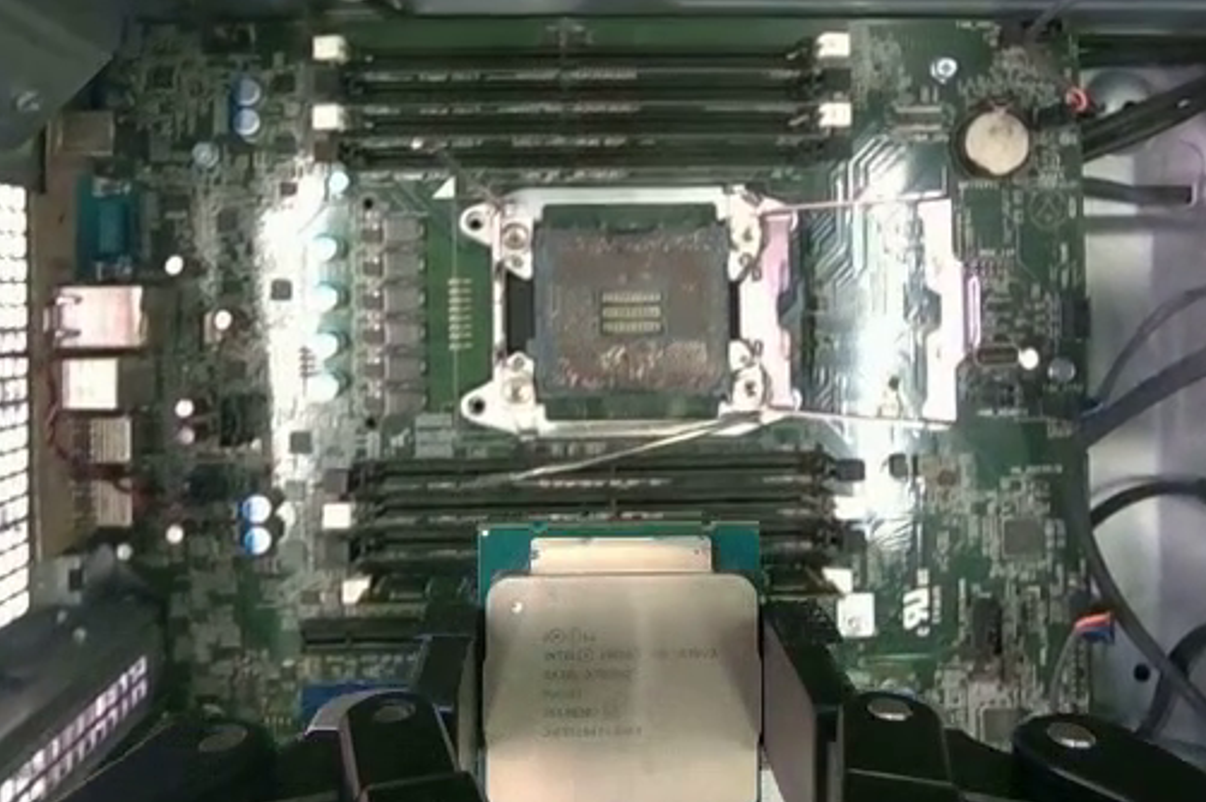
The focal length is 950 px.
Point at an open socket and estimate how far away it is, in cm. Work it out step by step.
Pixel: (633, 310)
Edges: (494, 314), (780, 310)
Size in pixels = √((780 - 494)² + (314 - 310)²) = 286 px
True size ≈ 8.6 cm
Distance = focal length × true size / size in pixels = 950 × 8.6 / 286 = 28.6 cm
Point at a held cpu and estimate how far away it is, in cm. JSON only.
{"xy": [621, 690], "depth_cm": 14.4}
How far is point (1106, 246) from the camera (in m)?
0.31
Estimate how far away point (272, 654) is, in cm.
28.8
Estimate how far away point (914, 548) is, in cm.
29.4
